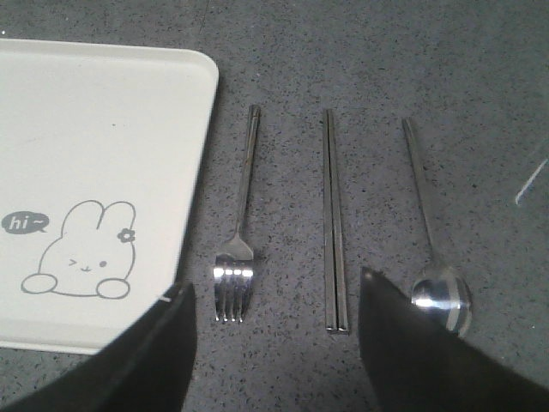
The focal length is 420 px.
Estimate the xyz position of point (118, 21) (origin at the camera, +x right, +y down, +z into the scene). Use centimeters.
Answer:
(-15.5, -17.6, 43.1)

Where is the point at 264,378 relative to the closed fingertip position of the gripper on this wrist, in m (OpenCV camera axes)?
(-0.007, 0.070, 0.122)

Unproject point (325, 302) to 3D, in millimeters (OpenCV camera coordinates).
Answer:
(33, 66, 264)

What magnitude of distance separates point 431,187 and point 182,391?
0.858 ft

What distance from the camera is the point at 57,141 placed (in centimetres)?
33.6

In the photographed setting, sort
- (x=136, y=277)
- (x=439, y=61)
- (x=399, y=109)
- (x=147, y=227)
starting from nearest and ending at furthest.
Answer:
(x=136, y=277) → (x=147, y=227) → (x=399, y=109) → (x=439, y=61)

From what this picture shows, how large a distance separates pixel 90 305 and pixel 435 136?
282 mm

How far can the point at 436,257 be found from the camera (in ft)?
0.925

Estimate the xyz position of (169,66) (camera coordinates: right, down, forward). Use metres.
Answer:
(-0.093, -0.118, 0.386)

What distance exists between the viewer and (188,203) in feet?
0.949

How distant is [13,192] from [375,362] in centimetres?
29.6

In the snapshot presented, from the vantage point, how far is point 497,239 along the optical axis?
0.951ft

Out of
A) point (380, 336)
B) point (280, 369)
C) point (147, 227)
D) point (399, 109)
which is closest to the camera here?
point (380, 336)

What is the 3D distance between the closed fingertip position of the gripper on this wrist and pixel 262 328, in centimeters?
14.6

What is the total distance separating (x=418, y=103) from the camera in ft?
1.202

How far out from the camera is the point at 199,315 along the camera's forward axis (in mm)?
259

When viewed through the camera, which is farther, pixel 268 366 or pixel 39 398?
pixel 268 366

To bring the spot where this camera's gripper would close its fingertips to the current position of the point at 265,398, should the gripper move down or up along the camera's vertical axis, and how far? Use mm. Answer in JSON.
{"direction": "down", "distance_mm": 79}

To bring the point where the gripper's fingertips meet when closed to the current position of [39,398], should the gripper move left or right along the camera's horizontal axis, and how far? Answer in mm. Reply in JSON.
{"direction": "left", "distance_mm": 38}

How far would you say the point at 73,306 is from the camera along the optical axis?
0.260 meters

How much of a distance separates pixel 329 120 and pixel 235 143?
0.266 ft

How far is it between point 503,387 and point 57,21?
0.489 meters

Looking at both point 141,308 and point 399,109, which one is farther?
point 399,109

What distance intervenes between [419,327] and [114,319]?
0.706 ft

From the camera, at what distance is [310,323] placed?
256mm

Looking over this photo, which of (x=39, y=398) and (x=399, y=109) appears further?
(x=399, y=109)

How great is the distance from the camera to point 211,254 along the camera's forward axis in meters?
0.282
